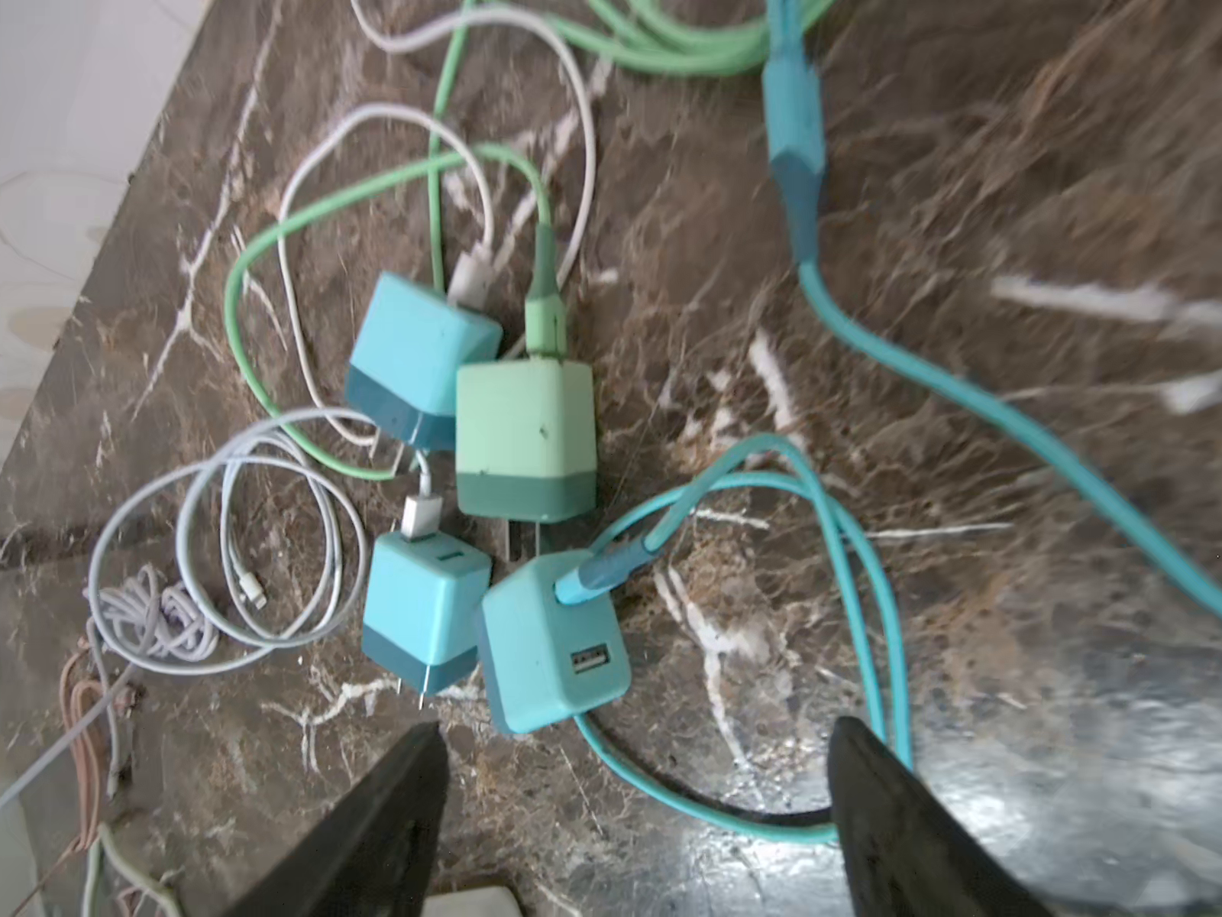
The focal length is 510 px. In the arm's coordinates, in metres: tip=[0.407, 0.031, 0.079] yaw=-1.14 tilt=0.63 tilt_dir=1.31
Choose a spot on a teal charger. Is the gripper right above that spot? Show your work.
Teal charger: pixel (551, 643)
Spot straight below the gripper: (741, 619)
Offset right in the picture: about -0.039 m
Offset up in the picture: about 0.000 m
Picture right, in the arm's axes = (cos(yaw), sin(yaw)) = (cos(-1.14), sin(-1.14)) = (0.418, -0.909)
Picture up, in the arm's axes = (-sin(yaw), cos(yaw)) = (0.909, 0.418)
Move = offset right * picture right + offset up * picture up = -0.039 * (0.418, -0.909) + 0.000 * (0.909, 0.418) = (-0.016, 0.035) m
Target = tip + move = (0.407, 0.031) + (-0.016, 0.035) = (0.391, 0.066) m
Distance to move = sqrt((-0.016)^2 + 0.035^2) = 0.038 m
Lined up (within 0.02 m)? 0.038 >= 0.02, so no
